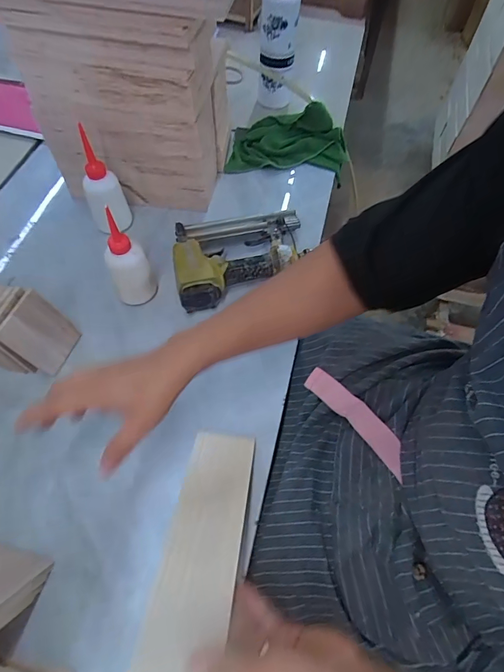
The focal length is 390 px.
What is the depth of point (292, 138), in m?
0.739
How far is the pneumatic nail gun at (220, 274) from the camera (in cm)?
63.1
